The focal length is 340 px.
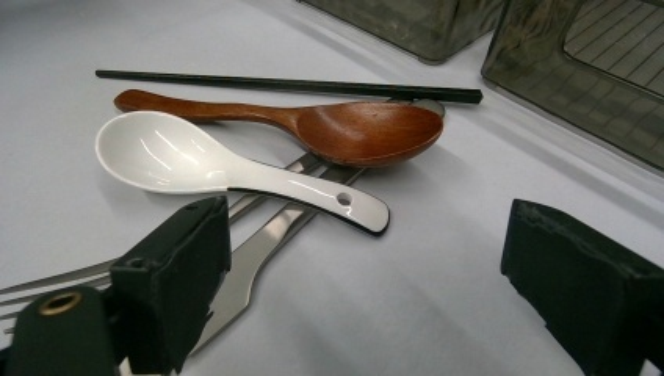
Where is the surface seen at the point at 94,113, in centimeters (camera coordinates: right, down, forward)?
(-14.0, -4.4, 20.0)

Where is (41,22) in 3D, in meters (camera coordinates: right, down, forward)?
(-0.236, -0.135, 0.276)

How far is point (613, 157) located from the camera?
0.162 metres

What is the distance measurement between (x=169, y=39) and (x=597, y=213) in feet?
0.929

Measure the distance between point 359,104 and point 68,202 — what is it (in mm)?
145

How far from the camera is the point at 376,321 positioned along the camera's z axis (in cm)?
12.0

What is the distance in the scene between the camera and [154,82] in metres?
0.217

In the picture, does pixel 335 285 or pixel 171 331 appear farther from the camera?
pixel 335 285

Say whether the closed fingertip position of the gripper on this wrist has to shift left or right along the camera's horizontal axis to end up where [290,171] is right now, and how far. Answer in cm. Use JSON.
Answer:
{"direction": "left", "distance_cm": 2.7}

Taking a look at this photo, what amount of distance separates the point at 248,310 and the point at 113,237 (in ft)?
0.235

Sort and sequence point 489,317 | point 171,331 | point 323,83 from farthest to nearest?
point 323,83 → point 489,317 → point 171,331

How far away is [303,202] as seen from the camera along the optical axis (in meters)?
0.141

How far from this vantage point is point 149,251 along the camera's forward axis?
61 mm

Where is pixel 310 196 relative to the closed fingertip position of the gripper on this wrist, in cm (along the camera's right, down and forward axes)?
(-1.7, -0.3, 2.8)

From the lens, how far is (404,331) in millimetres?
118

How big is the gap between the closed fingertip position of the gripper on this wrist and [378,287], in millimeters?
36

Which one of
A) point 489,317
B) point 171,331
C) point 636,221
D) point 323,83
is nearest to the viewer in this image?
point 171,331

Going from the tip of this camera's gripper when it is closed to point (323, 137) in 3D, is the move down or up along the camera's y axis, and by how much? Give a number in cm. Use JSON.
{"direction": "up", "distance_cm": 2.9}

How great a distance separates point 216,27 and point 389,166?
0.610 feet

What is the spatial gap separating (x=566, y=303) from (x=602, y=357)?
1.1cm

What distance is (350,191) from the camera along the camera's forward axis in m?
0.143

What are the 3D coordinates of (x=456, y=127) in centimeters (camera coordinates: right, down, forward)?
(6.6, -3.2, 18.0)

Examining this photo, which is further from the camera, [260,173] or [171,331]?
[260,173]

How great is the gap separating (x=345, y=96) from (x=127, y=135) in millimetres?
115

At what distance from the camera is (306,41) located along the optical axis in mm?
239

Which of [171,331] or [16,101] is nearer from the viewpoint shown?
[171,331]

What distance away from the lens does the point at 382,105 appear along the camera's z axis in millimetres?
157
